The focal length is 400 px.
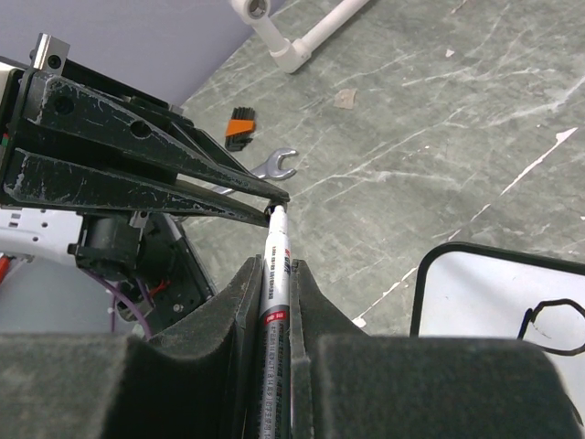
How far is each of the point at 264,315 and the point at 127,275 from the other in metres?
0.446

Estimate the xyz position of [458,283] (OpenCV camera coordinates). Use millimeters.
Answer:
(102, 39, 243)

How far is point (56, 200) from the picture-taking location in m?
0.176

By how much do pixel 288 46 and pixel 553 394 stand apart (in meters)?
0.604

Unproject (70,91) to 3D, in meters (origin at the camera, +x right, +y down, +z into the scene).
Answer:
(-0.093, -0.054, 0.164)

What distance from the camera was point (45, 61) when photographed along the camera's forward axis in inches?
6.71

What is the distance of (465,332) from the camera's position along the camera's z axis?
241 millimetres

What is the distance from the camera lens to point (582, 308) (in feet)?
0.687

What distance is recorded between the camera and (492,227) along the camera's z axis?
40.7 cm

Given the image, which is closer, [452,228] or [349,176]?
[452,228]

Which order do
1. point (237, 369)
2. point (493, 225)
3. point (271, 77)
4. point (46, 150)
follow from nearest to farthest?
point (237, 369) < point (46, 150) < point (493, 225) < point (271, 77)

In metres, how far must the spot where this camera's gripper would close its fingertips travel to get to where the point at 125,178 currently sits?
0.091

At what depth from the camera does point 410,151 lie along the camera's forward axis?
479 mm

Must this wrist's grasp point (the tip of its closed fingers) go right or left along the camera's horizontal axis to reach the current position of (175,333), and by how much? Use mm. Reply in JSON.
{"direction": "left", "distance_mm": 18}

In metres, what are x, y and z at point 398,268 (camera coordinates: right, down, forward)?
(0.116, 0.054, 0.436)

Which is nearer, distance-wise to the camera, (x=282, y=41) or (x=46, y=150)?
(x=46, y=150)

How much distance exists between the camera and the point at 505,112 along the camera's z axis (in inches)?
17.41

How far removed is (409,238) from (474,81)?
0.209 m

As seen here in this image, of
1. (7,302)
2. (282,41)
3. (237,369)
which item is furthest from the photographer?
(7,302)

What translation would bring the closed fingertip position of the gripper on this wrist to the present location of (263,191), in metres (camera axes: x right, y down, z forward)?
(-0.010, -0.032, 0.057)

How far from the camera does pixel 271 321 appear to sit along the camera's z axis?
0.108 meters

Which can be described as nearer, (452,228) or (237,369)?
(237,369)

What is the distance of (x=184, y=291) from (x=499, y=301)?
0.419m

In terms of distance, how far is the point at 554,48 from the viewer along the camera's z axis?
443 mm

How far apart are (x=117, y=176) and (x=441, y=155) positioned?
1.240 ft

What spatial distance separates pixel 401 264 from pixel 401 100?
8.58 inches

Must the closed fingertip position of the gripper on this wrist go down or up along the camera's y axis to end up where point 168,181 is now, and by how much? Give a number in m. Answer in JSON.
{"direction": "up", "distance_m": 0.037}
